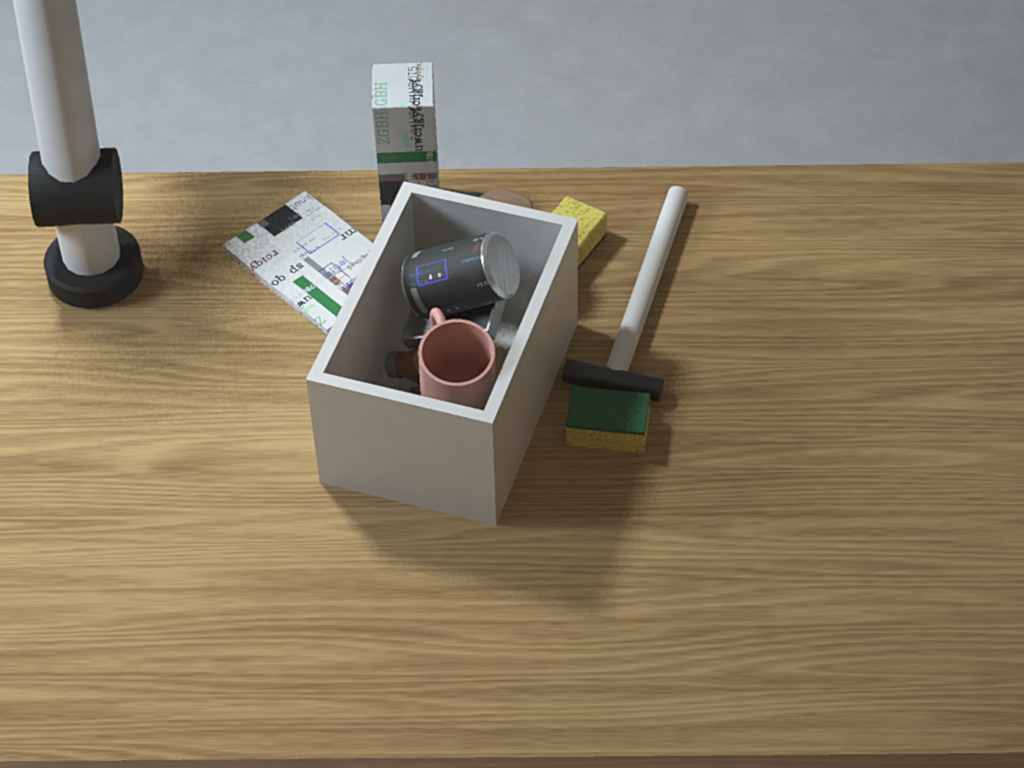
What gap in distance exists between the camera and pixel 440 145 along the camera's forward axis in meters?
3.712

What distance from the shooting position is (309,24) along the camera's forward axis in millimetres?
3910

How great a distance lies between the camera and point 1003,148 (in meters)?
3.686

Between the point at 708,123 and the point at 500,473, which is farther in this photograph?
the point at 708,123

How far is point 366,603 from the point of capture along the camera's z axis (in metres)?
2.373

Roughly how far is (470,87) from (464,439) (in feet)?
5.116

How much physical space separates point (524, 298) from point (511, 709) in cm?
52.1

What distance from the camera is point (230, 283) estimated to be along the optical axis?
8.759 ft

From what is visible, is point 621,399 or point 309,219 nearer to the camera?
point 621,399

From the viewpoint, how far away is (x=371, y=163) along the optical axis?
3687mm

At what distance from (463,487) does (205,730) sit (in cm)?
36.7

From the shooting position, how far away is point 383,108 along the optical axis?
2.568 metres

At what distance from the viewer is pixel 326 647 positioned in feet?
7.671

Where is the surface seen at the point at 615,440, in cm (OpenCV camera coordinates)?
(11.2, 6.1, 248.4)

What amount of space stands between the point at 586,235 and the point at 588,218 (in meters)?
0.028

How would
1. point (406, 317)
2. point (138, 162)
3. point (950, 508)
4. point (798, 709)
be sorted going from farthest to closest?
point (138, 162) → point (406, 317) → point (950, 508) → point (798, 709)

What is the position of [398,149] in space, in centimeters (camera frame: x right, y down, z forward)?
(-12.9, -26.7, 261.6)
